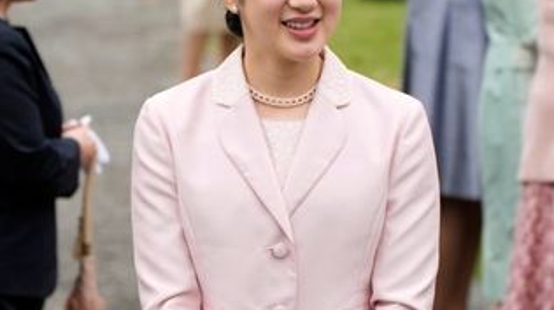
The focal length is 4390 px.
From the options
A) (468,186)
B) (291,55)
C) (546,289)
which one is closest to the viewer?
(291,55)

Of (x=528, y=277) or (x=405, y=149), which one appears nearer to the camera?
(x=405, y=149)

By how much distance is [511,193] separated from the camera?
14.2 meters

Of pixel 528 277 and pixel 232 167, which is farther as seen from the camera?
pixel 528 277

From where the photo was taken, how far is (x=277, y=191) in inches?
310

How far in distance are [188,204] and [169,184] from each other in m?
0.07

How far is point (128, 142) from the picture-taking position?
71.1 ft

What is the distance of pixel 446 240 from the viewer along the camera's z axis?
1551 cm

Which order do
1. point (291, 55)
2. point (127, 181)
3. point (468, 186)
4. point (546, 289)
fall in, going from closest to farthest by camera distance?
point (291, 55)
point (546, 289)
point (468, 186)
point (127, 181)

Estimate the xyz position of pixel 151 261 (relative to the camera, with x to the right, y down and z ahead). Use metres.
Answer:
(-0.23, 0.19, 7.98)

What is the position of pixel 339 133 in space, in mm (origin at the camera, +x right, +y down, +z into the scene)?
(113, -38, 7978)

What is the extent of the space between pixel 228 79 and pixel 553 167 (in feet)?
14.0

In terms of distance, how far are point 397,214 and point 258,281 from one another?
0.30 meters

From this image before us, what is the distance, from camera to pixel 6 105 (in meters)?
10.7

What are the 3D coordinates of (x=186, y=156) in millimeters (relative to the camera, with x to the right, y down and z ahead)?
(-164, 3, 7970)

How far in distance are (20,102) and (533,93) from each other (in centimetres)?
216

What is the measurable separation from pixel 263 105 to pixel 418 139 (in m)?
0.30

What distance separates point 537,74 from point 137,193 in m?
4.42

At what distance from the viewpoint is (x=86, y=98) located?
23579mm

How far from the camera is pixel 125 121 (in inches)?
884

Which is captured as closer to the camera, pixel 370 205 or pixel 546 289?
pixel 370 205

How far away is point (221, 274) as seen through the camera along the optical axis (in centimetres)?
793

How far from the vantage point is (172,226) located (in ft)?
26.1
